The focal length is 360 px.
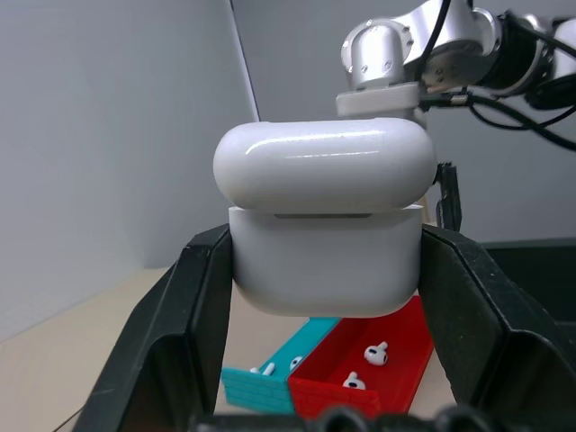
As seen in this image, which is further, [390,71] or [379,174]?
[390,71]

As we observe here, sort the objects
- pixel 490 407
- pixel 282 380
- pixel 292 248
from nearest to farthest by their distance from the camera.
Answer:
1. pixel 490 407
2. pixel 292 248
3. pixel 282 380

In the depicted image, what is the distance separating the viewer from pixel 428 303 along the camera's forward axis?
0.09 metres

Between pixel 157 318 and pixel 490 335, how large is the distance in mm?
58

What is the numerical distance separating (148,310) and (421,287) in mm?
65

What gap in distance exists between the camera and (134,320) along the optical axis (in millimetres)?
63

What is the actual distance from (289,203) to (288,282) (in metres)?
0.02

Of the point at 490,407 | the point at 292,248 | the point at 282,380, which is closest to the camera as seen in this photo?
the point at 490,407

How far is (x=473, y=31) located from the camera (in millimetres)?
275

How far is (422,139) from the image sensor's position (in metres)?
0.08

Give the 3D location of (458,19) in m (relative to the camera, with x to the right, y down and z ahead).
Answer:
(0.132, -0.154, 0.270)

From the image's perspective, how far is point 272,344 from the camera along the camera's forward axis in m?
0.38

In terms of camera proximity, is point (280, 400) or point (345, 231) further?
point (280, 400)

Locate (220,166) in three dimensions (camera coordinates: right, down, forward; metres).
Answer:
(-0.015, -0.011, 0.078)

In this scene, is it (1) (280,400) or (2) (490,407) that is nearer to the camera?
(2) (490,407)

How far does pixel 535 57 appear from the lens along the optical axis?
1.013ft

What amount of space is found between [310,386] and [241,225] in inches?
7.25

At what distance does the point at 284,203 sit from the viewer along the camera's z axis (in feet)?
0.26

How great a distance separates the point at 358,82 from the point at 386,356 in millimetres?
222

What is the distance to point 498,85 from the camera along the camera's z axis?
325 millimetres

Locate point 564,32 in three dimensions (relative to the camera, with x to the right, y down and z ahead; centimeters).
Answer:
(24.0, -16.0, 30.2)

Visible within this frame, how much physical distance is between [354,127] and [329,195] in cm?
1.6

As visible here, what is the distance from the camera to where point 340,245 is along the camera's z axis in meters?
0.09
